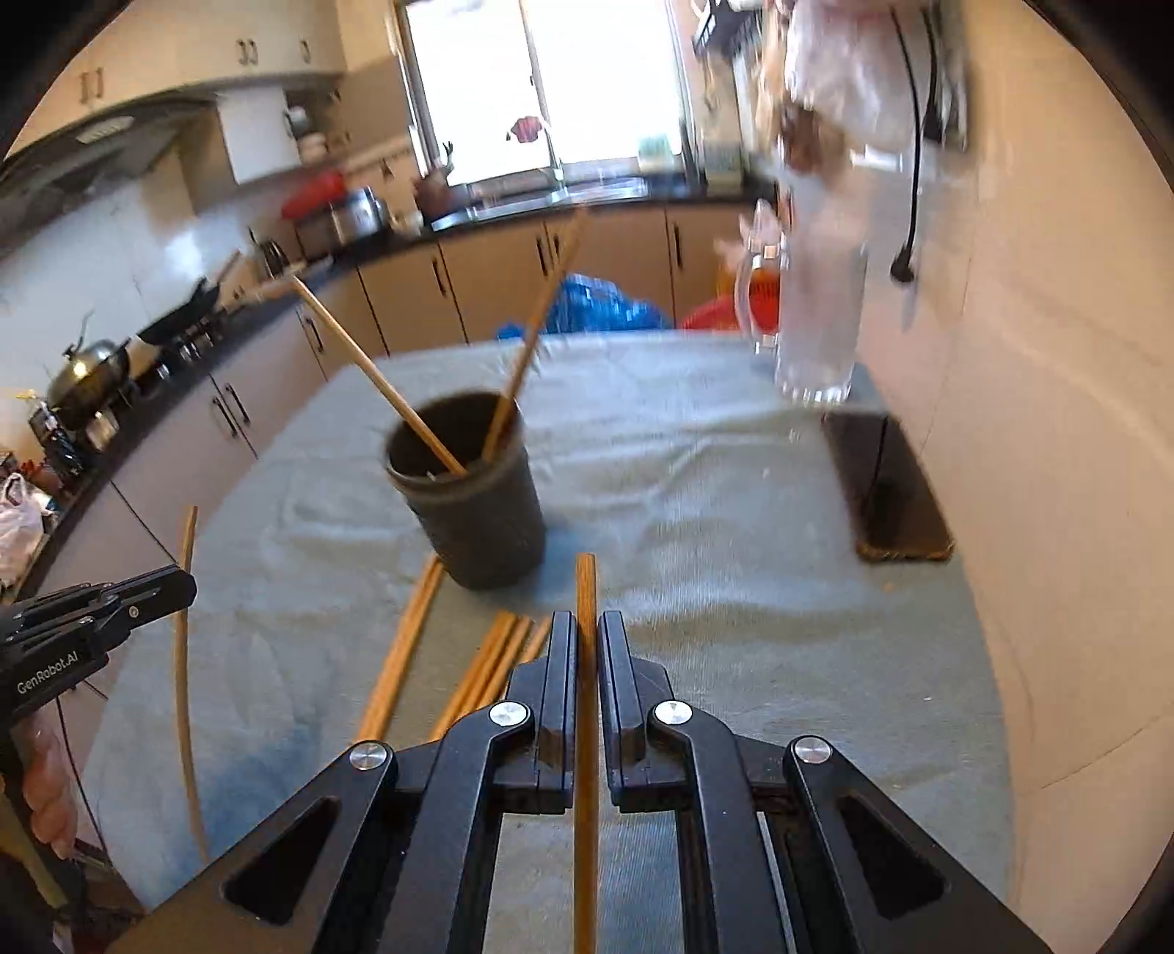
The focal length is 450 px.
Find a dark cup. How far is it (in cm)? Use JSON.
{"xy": [483, 525], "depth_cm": 24.5}
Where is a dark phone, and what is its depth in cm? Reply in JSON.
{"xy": [899, 521], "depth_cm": 25.9}
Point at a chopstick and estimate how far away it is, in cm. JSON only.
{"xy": [381, 704], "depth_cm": 22.9}
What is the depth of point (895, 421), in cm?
32.9
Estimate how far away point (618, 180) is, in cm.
144.3
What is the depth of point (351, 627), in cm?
27.3
